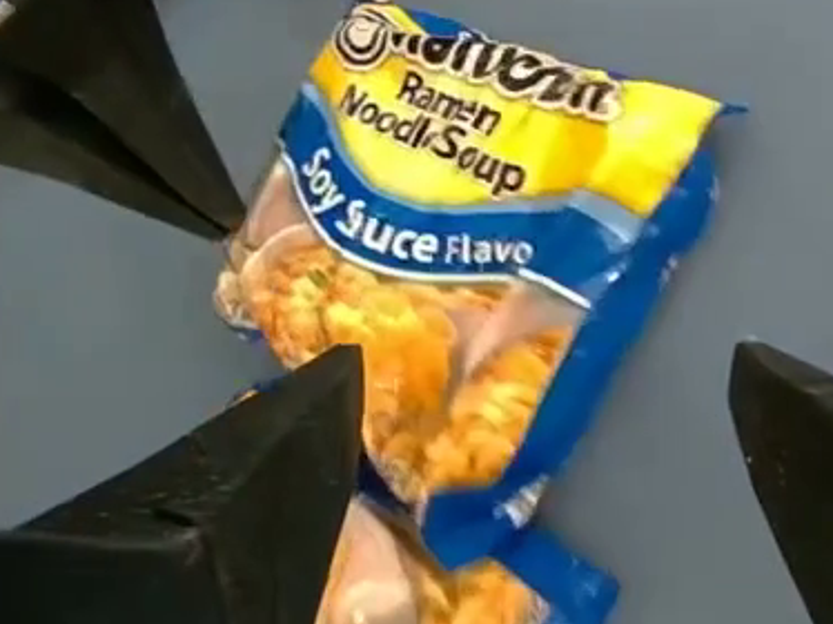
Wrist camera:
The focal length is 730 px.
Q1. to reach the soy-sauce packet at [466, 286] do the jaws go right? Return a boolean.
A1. False

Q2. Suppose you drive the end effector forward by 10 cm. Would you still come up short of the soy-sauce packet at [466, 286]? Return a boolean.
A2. False

